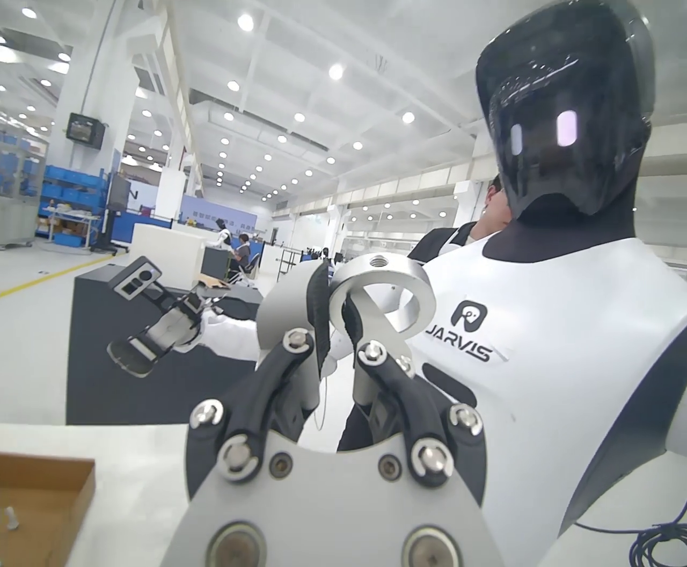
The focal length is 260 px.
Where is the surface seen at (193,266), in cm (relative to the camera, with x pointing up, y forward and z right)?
(9.0, 112.4, -62.5)

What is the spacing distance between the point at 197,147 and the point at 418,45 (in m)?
6.036

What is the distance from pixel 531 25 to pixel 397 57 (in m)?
4.841

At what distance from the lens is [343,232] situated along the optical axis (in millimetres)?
7628

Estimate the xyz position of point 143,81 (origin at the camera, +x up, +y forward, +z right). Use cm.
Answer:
(442.6, 512.3, -413.0)

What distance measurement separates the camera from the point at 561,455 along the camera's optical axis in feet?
0.617

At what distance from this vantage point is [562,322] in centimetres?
20.2

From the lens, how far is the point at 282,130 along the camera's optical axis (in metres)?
6.679

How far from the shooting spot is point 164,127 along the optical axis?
6.371m

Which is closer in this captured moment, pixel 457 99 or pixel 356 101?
pixel 457 99

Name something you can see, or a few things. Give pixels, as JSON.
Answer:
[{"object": "ring", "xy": [408, 276]}]

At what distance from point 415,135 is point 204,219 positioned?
18.331 ft

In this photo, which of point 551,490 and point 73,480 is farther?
point 73,480

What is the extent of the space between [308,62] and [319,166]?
3.226 meters

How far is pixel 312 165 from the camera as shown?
7554 millimetres

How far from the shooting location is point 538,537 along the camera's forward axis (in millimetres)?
217

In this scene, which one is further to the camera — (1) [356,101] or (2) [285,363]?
(1) [356,101]

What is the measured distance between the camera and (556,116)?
233 millimetres
